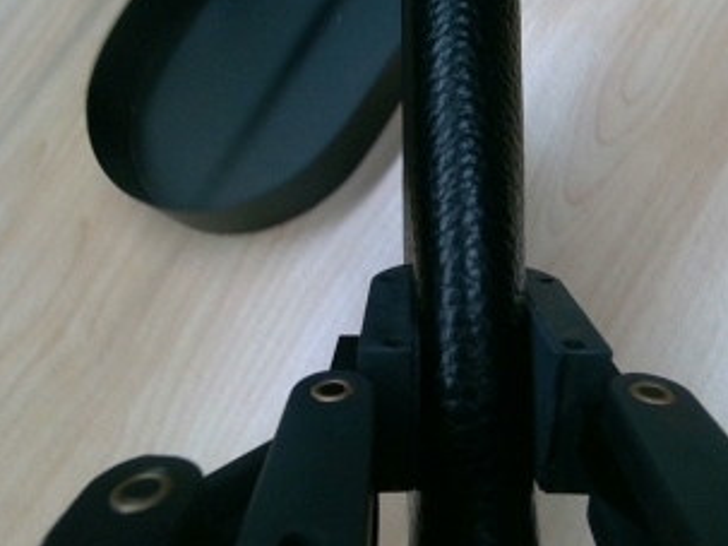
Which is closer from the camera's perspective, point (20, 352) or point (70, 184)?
point (20, 352)

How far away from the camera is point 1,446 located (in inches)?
10.74

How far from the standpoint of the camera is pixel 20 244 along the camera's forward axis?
0.307 metres

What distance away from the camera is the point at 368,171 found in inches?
9.73

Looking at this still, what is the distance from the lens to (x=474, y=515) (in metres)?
0.080

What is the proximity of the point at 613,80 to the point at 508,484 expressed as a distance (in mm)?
201

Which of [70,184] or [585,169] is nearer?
[585,169]

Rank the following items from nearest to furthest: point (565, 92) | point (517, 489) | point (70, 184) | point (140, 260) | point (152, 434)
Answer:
point (517, 489) < point (565, 92) < point (152, 434) < point (140, 260) < point (70, 184)

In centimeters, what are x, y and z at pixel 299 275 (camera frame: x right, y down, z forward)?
(-2.9, 0.1, 24.5)

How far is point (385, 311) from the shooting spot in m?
0.091

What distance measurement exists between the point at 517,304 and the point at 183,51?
0.283 m

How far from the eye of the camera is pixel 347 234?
0.794 ft

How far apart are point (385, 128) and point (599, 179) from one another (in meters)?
0.101

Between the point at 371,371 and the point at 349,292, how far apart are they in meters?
0.155

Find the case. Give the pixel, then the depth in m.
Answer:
(462, 171), 0.090 m

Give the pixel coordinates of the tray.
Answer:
(183, 200)

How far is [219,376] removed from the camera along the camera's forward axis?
0.244 m

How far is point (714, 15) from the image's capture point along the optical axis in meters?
0.212

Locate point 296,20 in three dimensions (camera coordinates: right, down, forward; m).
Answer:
(-0.036, -0.136, 0.286)
